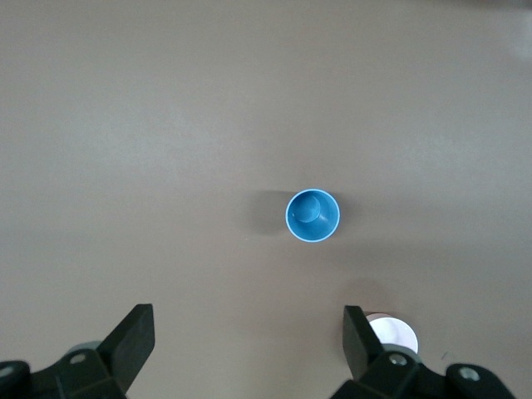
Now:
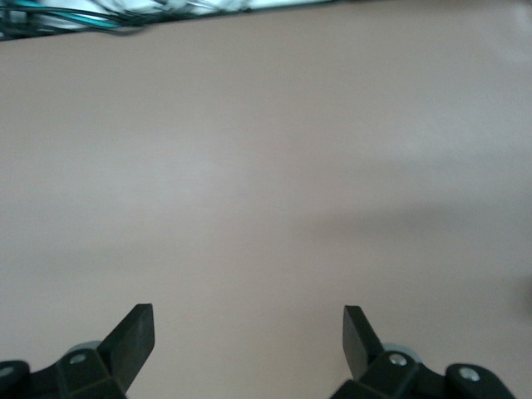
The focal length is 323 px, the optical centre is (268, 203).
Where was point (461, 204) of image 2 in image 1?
[462, 171]
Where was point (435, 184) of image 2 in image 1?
[443, 151]
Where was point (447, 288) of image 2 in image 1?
[440, 238]
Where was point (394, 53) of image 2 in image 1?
[427, 37]
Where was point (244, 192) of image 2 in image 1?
[286, 133]
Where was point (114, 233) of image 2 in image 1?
[165, 153]
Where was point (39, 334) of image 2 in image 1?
[81, 235]
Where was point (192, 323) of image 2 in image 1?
[222, 242]
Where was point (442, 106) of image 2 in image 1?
[459, 87]
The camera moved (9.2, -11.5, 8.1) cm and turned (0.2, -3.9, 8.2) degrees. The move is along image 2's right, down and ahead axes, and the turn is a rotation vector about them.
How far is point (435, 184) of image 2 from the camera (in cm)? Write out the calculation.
Match in image 1: (443, 151)
Lens distortion: small
Without the rotation = (443, 151) rotated by (-0.2, 3.9, -8.2) degrees = (463, 123)
Disparity in y = 123 - 184 = -61 px
Pixels from centre = 123 - 203 = -80 px
Depth = (focal length * move down - pixels from centre * move ahead) / disparity = (323 * (-11.5) - (-80) * 8.1) / (-61) = (-3714.5 - (-648)) / (-61) = -3066.5 / (-61) = 50.3 cm
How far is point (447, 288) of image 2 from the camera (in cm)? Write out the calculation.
Match in image 1: (440, 238)
Lens distortion: small
Without the rotation = (440, 238) rotated by (-0.2, 3.9, -8.2) degrees = (473, 213)
Disparity in y = 213 - 288 = -75 px
Pixels from centre = 213 - 203 = 10 px
Depth = (focal length * move down - pixels from centre * move ahead) / disparity = (323 * (-11.5) - 10 * 8.1) / (-75) = (-3714.5 - 81) / (-75) = -3795.5 / (-75) = 50.6 cm
